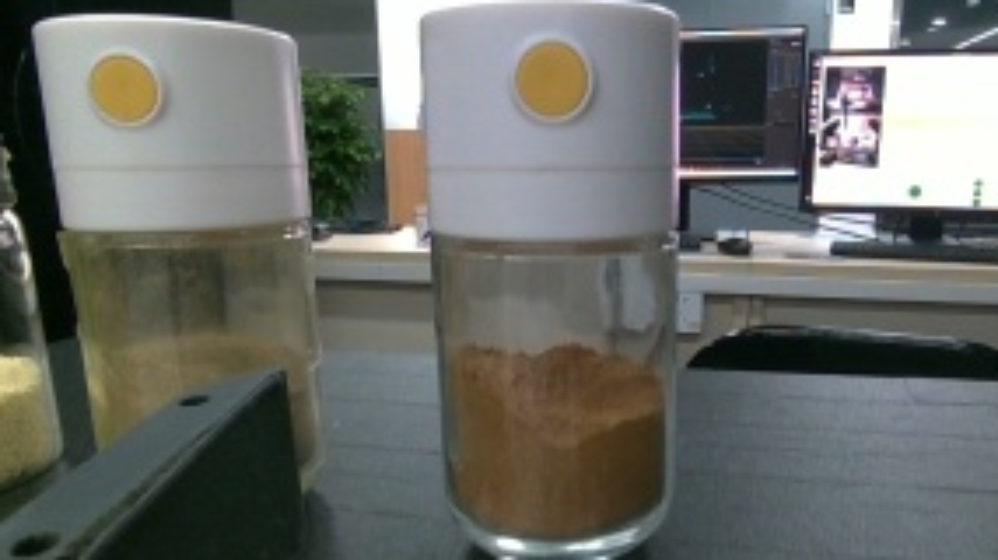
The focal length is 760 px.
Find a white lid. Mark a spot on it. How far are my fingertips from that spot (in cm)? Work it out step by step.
Where the fingertips would meet: at (653, 388), depth ≈ 11.2 cm
White lid: at (169, 89), depth ≈ 17.0 cm
Forward = object depth - fingertip depth = 17.0 - 11.2 = 5.8 cm
Right of the fingertips ≈ -10.4 cm
Down from the fingertips ≈ -6.4 cm
Total distance = √(forward² + right² + down²) = √(5.8² + (-10.4)² + (-6.4)²) = 13.5 cm
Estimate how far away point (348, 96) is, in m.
4.539
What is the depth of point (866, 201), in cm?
169.3
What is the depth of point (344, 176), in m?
4.486
